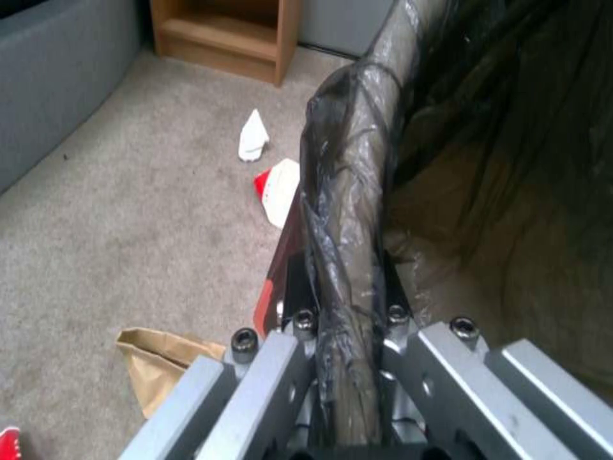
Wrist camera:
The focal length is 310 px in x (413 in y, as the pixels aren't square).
Question: I need the actual distance from pixel 244,167 to pixel 253,186, not the on-screen one. Give it in centimeters.
Answer: 5.9

Question: Who is nearer to the camera, pixel 176,277 or pixel 141,388?
Answer: pixel 141,388

Question: Is pixel 244,167 less than 100 cm from the camera?
Answer: yes

Question: Range to pixel 253,186? Give it in centimeters.
Answer: 63.4

Question: i need the depth for pixel 64,372
Give it in centimeters.
Answer: 38.0

Question: Distance of pixel 156,46 from the lens? Give it in centimeters.
Answer: 87.5

Question: the depth at pixel 244,181? Give it in centimeters.
Answer: 64.5

